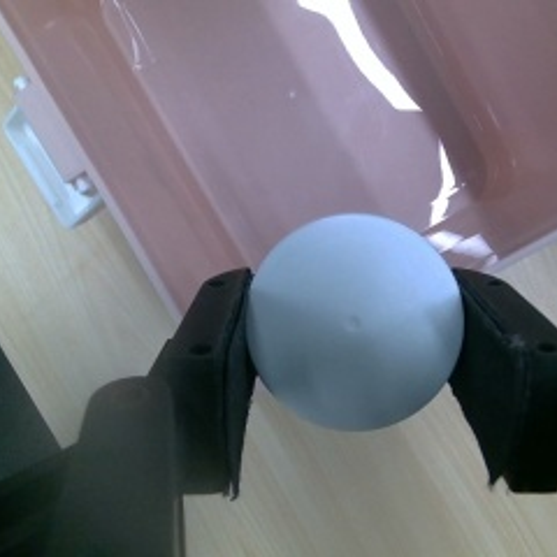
- need width of the white ball located at (356, 307)
(Unit: metres)
- It measures about 0.038 m.
- Estimate the distance between the camera and the white ball located at (356, 307). (Unit: metres)
- The camera is 0.089 m from the white ball located at (356, 307).
